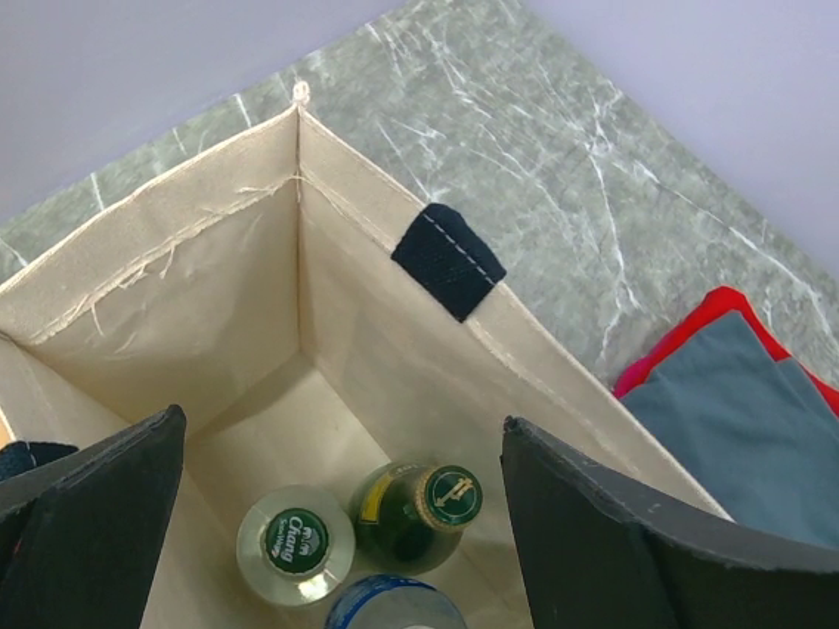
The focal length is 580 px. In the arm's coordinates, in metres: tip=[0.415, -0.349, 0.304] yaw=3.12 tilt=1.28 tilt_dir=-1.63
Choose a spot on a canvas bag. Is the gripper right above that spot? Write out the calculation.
Canvas bag: pixel (175, 281)
Spot straight below the gripper: (315, 509)
Gap right in the image ≈ -0.063 m
Gap up in the image ≈ 0.075 m
Image right, in the arm's axes = (cos(yaw), sin(yaw)) = (cos(3.12), sin(3.12)) = (-1.000, 0.022)
Image up, in the arm's axes = (-sin(yaw), cos(yaw)) = (-0.022, -1.000)
Move = gap right × image right + gap up × image up = -0.063 × (-1.000, 0.022) + 0.075 × (-0.022, -1.000) = (0.061, -0.076) m
New position = tip + move = (0.415, -0.349) + (0.061, -0.076) = (0.476, -0.425) m
Distance to move = √(0.061² + (-0.076)²) = 0.097 m
Lined up (within 0.02 m)? 0.097 ≥ 0.02, so no
